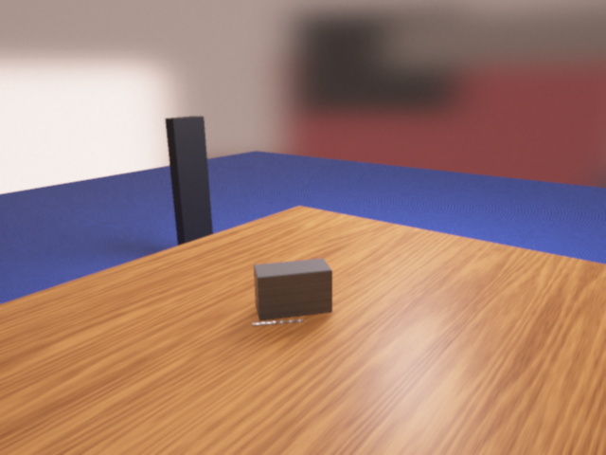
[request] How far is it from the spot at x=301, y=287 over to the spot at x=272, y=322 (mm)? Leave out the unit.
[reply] 69
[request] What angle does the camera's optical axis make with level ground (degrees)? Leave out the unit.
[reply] 17
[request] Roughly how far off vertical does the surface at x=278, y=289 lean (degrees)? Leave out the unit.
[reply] 0
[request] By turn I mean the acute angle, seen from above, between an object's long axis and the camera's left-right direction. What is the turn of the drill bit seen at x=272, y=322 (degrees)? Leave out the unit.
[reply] 8
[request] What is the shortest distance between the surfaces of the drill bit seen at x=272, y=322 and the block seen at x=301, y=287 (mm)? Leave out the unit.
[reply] 11
